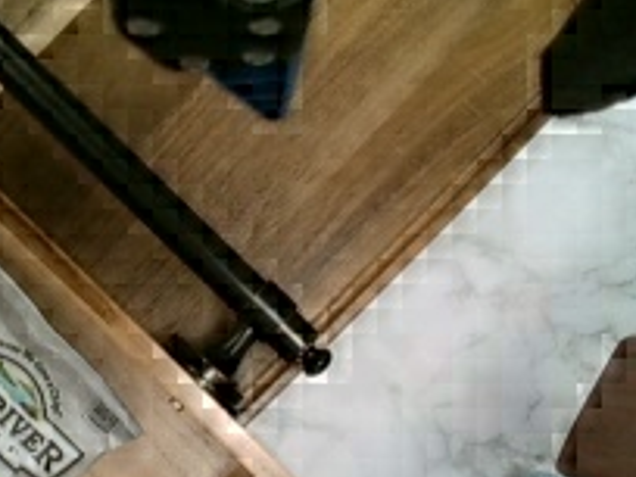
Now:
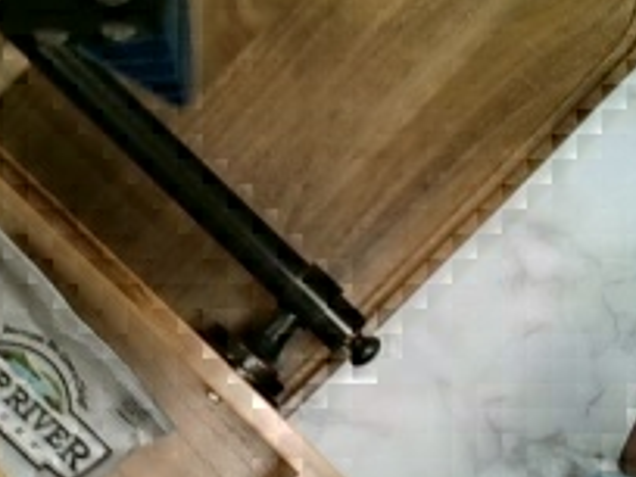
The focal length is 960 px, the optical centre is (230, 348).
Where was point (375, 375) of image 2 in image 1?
[330, 381]
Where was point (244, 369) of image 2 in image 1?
[205, 380]
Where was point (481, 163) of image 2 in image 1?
[430, 185]
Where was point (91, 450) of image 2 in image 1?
[65, 453]
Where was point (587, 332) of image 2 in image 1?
[528, 342]
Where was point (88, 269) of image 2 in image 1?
[61, 288]
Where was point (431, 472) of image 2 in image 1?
[383, 472]
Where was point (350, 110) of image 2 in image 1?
[309, 134]
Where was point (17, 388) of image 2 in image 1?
out of view
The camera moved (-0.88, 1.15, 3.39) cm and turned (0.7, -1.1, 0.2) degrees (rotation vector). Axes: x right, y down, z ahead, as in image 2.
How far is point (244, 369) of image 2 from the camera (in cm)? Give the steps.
Match in image 1: (205, 380)
Lens distortion: small
With the camera's turn undone = (205, 380) rotated by (-0.7, 1.1, -0.2) degrees = (224, 392)
Parallax in y = 392 - 369 = 23 px
Pixels from centre = 392 - 348 = 44 px
Depth = (focal length * move down - pixels from centre * move ahead) / parallax = (960 * 1.15 - 44 * 3.39) / 23 = (1104 - 149.16) / 23 = 954.84 / 23 = 41.5 cm
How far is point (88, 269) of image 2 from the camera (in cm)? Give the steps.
Match in image 1: (61, 288)
Lens distortion: small
With the camera's turn undone = (61, 288) rotated by (-0.7, 1.1, -0.2) degrees = (80, 300)
Parallax in y = 300 - 269 = 31 px
Pixels from centre = 300 - 348 = -48 px
Depth = (focal length * move down - pixels from centre * move ahead) / parallax = (960 * 1.15 - (-48) * 3.39) / 31 = (1104 - (-162.72)) / 31 = 1266.72 / 31 = 40.9 cm
